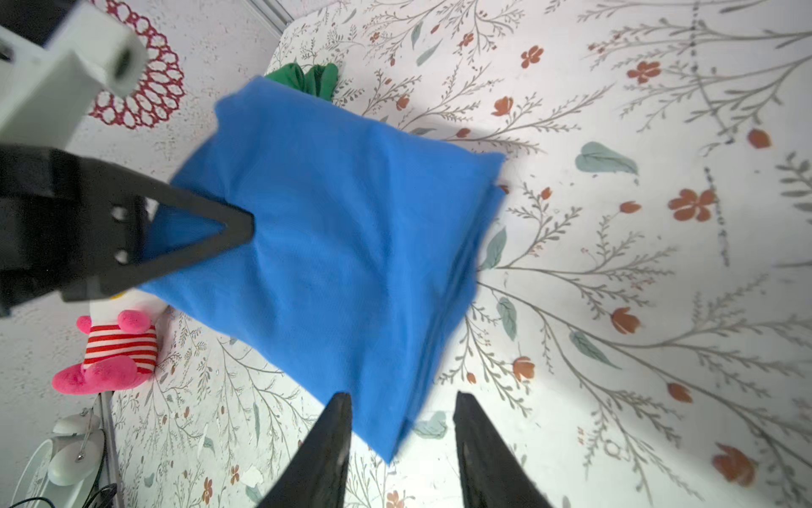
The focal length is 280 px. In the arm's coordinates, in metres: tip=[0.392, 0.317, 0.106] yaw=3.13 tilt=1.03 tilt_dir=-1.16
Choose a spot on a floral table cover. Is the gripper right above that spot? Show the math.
Floral table cover: pixel (630, 352)
Going straight down, the gripper lands at: (487, 399)
Gap right in the picture ~ 0.071 m
Gap up in the picture ~ 0.020 m
Picture right, in the arm's axes = (cos(yaw), sin(yaw)) = (cos(3.13), sin(3.13)) = (-1.000, 0.012)
Picture up, in the arm's axes = (-sin(yaw), cos(yaw)) = (-0.012, -1.000)
Move = gap right * picture right + gap up * picture up = 0.071 * (-1.000, 0.012) + 0.020 * (-0.012, -1.000) = (-0.071, -0.019) m
Target = tip + move = (0.392, 0.317) + (-0.071, -0.019) = (0.321, 0.298) m
Length of the move = sqrt((-0.071)**2 + (-0.019)**2) = 0.073 m
Lined up (within 0.02 m)? 0.073 >= 0.02, so no
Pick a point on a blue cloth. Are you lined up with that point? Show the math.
Blue cloth: pixel (345, 291)
Going straight down, the gripper lands at: (487, 399)
Gap right in the picture ~ -0.067 m
Gap up in the picture ~ 0.058 m
Picture right, in the arm's axes = (cos(yaw), sin(yaw)) = (cos(3.13), sin(3.13)) = (-1.000, 0.012)
Picture up, in the arm's axes = (-sin(yaw), cos(yaw)) = (-0.012, -1.000)
Move = gap right * picture right + gap up * picture up = -0.067 * (-1.000, 0.012) + 0.058 * (-0.012, -1.000) = (0.066, -0.059) m
Target = tip + move = (0.392, 0.317) + (0.066, -0.059) = (0.458, 0.258) m
Length of the move = sqrt(0.066**2 + (-0.059)**2) = 0.089 m
Lined up (within 0.02 m)? 0.089 >= 0.02, so no
